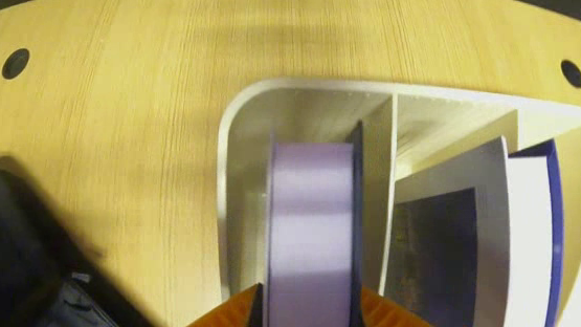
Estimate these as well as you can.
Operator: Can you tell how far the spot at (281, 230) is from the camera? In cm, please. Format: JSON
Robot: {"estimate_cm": 13.7}
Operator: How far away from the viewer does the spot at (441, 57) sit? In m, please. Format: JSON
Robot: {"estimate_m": 0.363}
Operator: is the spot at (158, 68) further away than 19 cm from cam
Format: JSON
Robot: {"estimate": true}
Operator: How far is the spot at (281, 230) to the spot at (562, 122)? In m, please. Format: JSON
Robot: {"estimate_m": 0.201}
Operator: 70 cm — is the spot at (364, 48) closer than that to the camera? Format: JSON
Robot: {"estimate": true}
